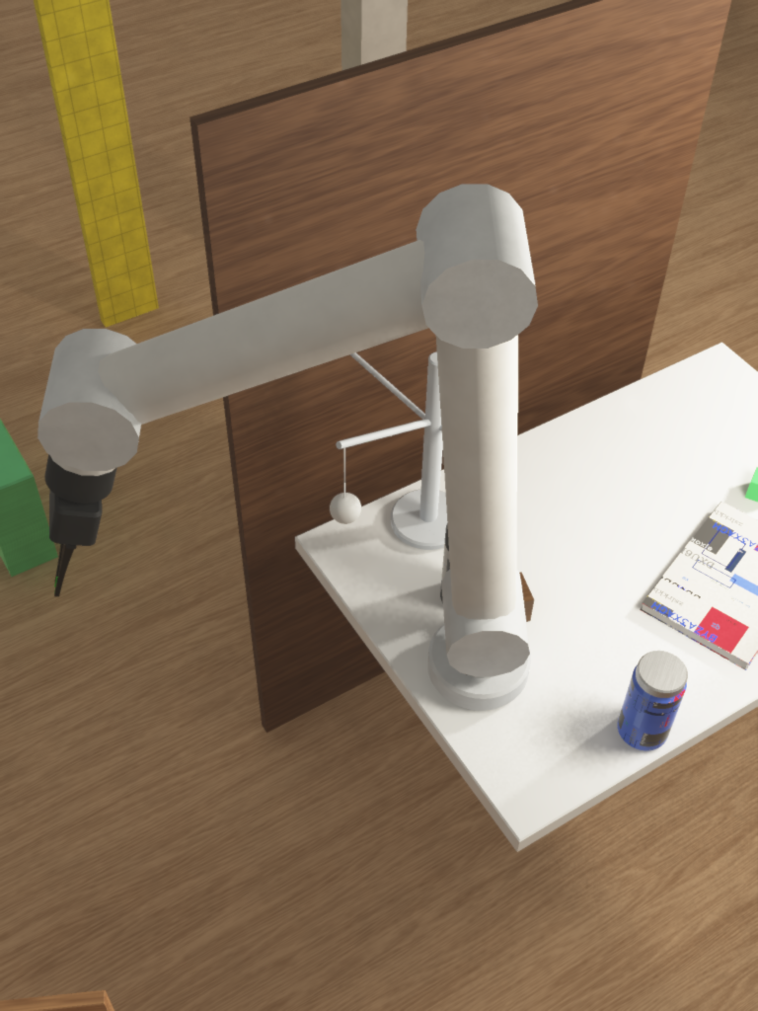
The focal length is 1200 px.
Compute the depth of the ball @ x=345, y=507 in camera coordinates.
1.50 m
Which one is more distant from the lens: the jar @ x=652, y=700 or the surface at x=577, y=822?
The surface at x=577, y=822
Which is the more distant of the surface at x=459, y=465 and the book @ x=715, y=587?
The book @ x=715, y=587
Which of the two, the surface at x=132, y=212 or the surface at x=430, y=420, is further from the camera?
The surface at x=132, y=212
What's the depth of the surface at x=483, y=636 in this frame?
1.40 m
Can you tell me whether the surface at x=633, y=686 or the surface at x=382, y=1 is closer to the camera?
The surface at x=633, y=686
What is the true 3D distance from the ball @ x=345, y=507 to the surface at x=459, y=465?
0.32 m
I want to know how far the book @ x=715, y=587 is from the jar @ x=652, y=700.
0.29 m
